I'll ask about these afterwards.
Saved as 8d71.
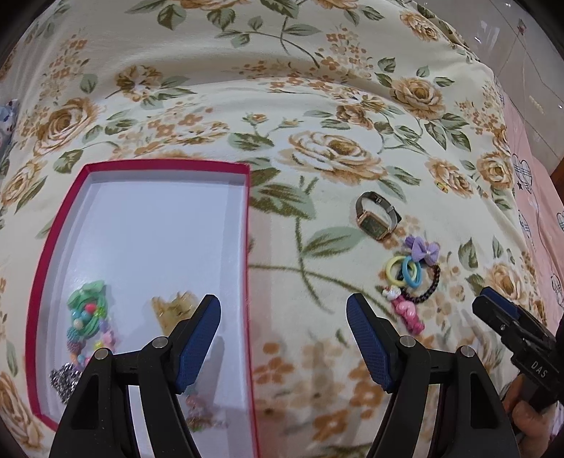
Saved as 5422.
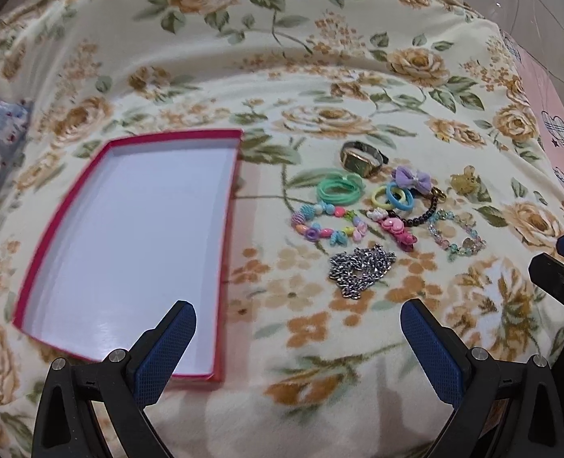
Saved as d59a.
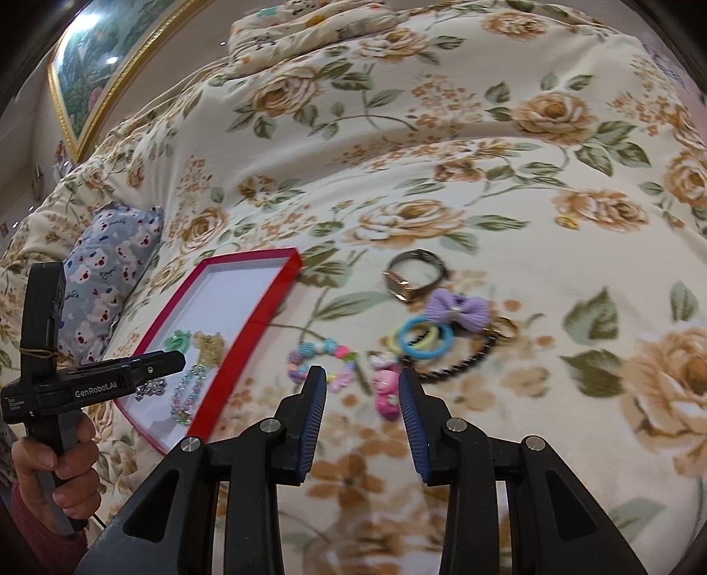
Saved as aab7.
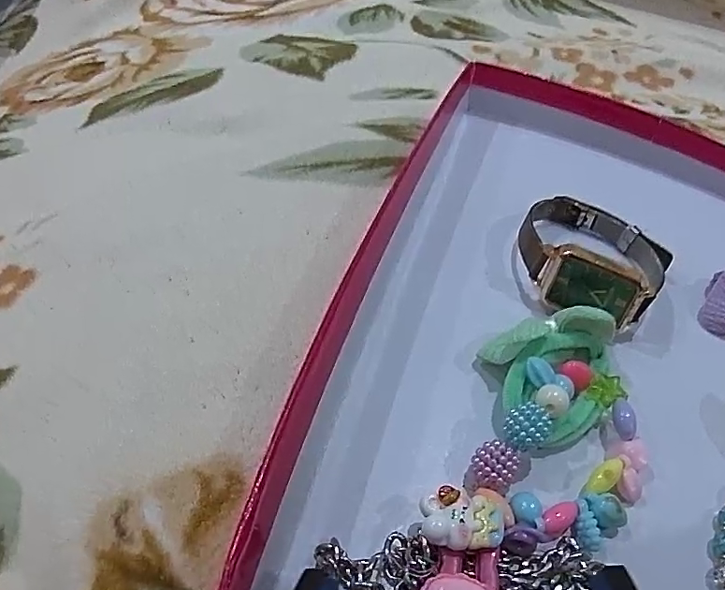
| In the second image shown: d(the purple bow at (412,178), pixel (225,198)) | 0.209 m |
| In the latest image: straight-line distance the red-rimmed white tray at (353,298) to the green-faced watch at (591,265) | 0.080 m |
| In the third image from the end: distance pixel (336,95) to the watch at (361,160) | 0.256 m |
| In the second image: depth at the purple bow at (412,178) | 0.251 m |
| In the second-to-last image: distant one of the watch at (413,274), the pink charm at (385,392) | the watch |
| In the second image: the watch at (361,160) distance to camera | 0.278 m |
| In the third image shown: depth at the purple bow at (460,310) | 0.195 m |
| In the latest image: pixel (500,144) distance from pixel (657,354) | 0.131 m |
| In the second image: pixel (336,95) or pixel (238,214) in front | pixel (238,214) |
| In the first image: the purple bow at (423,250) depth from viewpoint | 0.217 m |
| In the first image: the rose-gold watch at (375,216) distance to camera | 0.233 m |
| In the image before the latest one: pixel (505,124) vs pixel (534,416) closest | pixel (534,416) |
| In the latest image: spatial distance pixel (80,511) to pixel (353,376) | 0.097 m |
